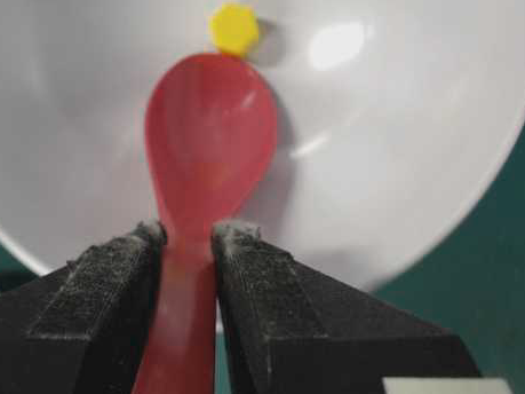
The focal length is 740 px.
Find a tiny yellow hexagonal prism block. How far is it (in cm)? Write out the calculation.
Location: (235, 30)
Endpoints: (208, 23), (259, 35)
Span in pixels = √((259 − 208)² + (35 − 23)²) = 52 px
Actual span ≈ 1.5 cm
Distance = focal length × actual span / span in pixels = 740 × 1.5 / 52 = 21.3 cm
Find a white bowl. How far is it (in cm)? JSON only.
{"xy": [42, 95], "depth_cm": 21.2}
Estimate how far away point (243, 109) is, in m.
0.199
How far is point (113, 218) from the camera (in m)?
0.203
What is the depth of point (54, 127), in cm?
21.1
